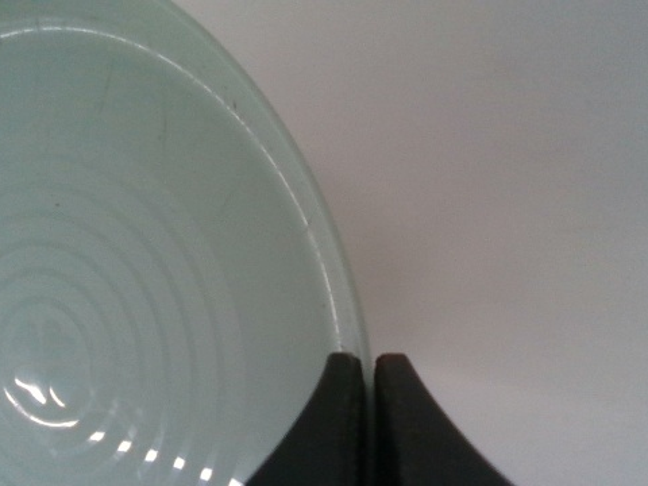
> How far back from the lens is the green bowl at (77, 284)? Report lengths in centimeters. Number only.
14.4
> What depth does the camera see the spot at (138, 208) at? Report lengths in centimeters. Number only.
13.8
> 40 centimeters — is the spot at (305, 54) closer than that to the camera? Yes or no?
yes
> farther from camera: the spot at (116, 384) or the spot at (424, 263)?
spot at (424, 263)
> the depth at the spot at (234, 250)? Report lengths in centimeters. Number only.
13.2
